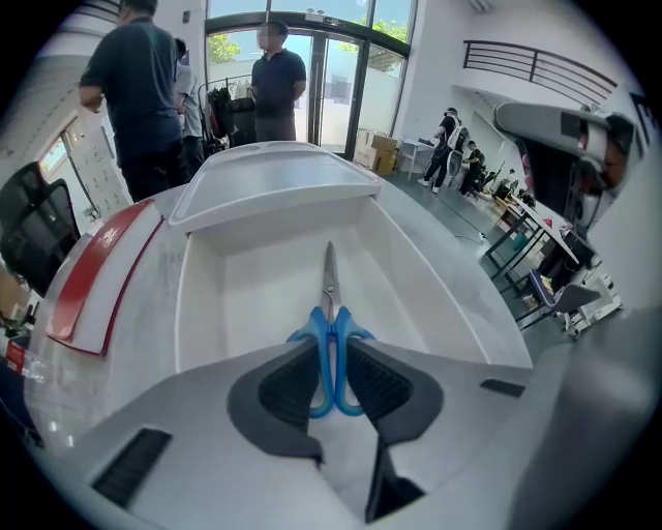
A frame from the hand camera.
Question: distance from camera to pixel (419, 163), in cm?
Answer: It's 253.1 cm away.

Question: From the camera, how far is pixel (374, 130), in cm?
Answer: Roughly 252.5 cm from the viewpoint.

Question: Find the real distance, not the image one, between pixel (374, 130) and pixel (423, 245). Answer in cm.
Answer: Roughly 362.8 cm in a straight line.

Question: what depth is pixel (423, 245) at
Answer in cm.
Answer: Roughly 22.0 cm.

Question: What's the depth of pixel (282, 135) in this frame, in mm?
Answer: The camera is 1069 mm from pixel (282, 135).

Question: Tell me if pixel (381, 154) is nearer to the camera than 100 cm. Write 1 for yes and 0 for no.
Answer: 0

